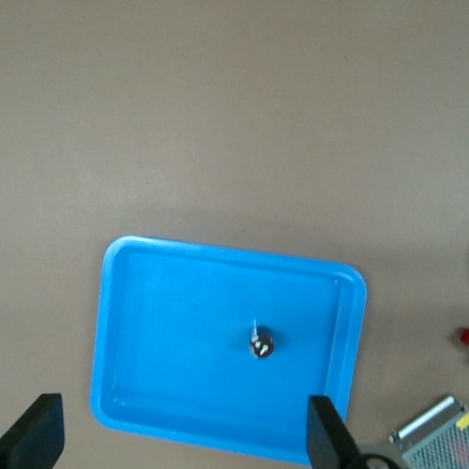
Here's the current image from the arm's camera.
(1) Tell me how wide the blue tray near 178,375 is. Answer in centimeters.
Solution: It measures about 33.4 cm.
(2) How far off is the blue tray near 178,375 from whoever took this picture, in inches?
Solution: It's about 22.5 in away.
